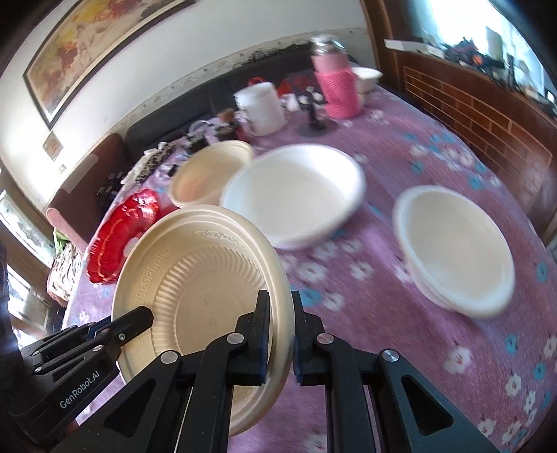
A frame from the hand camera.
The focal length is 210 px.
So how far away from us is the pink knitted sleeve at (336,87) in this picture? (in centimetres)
32.2 cm.
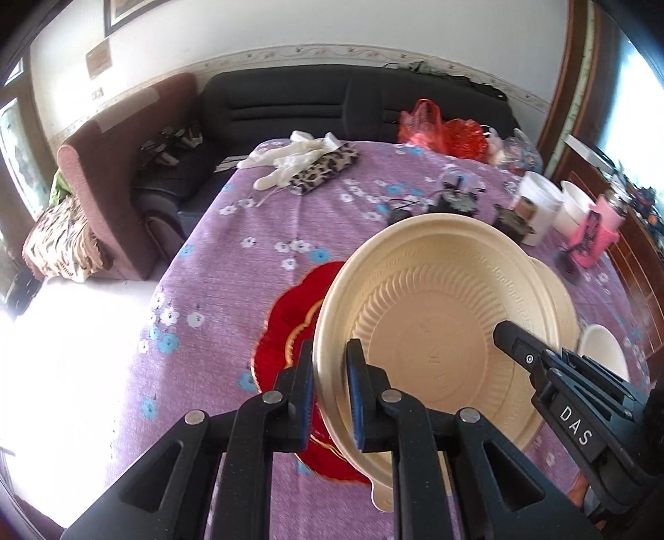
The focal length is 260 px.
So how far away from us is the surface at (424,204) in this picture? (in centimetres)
37.7 cm.
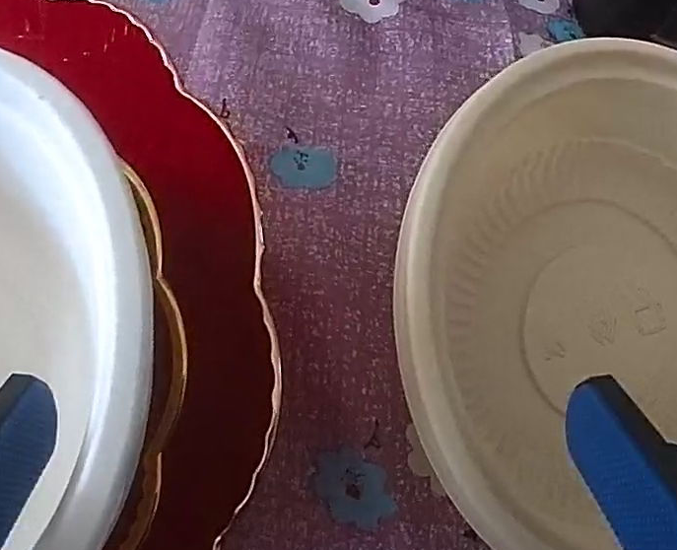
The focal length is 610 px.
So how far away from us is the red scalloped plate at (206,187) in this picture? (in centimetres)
12.9 cm.
